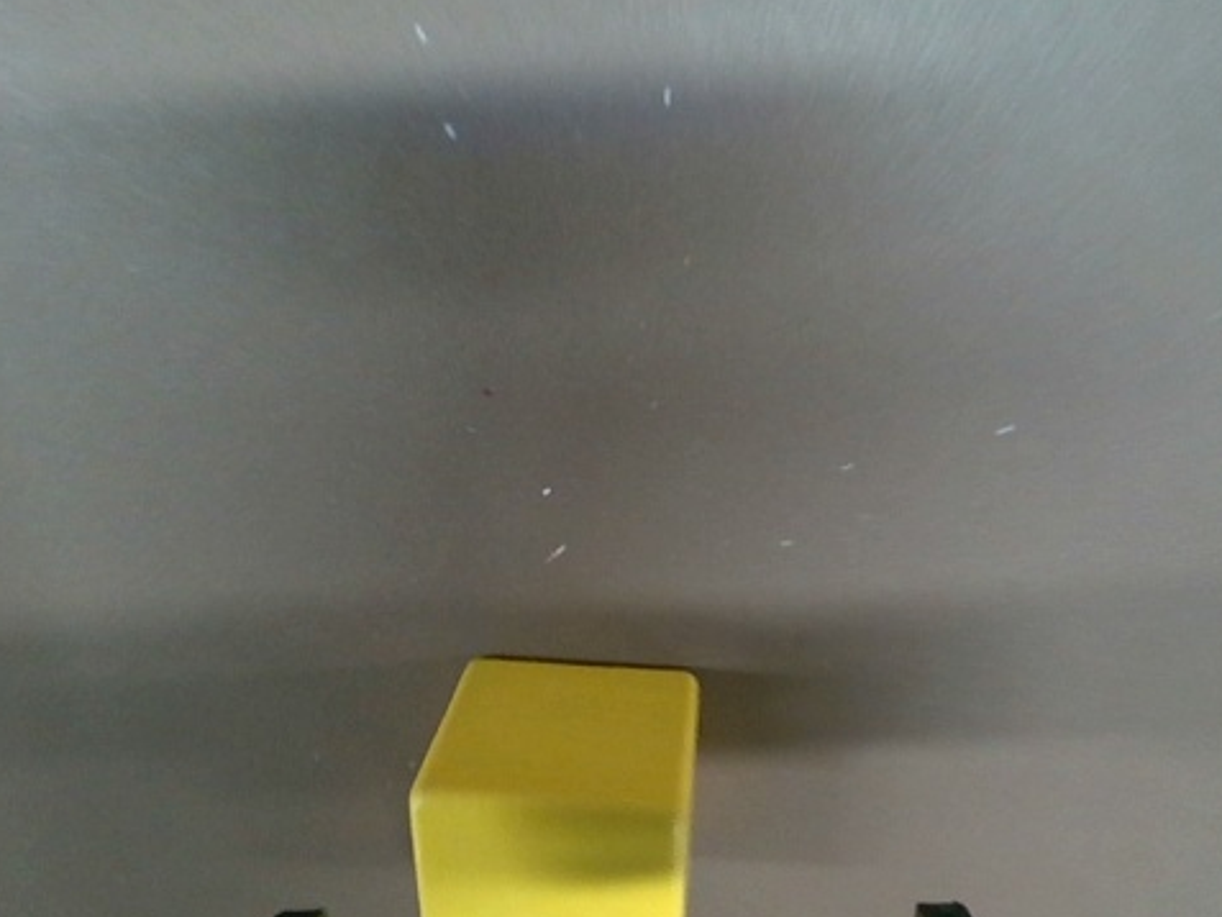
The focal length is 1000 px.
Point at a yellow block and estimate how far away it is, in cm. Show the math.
Position in the image: (549, 795)
Edge pixels: (411, 825), (687, 842)
Size in pixels = √((687 − 411)² + (842 − 825)²) = 277 px
True size ≈ 5.2 cm
Distance = focal length × true size ÷ size in pixels = 1000 × 5.2 ÷ 277 = 18.8 cm
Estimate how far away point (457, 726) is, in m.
0.201
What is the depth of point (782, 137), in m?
0.173
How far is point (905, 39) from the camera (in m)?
0.166
